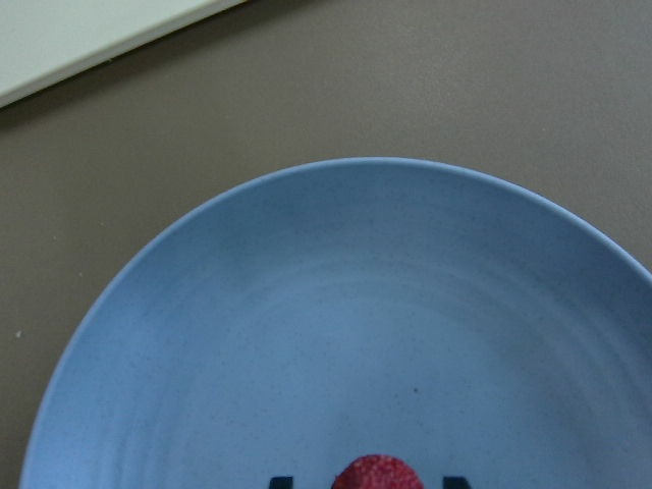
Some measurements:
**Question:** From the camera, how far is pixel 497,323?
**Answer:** Around 16.9 centimeters

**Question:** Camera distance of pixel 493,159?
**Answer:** Around 19.0 centimeters

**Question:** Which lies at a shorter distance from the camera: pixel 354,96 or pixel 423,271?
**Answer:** Pixel 423,271

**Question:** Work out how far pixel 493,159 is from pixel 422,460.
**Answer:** Around 11.8 centimeters

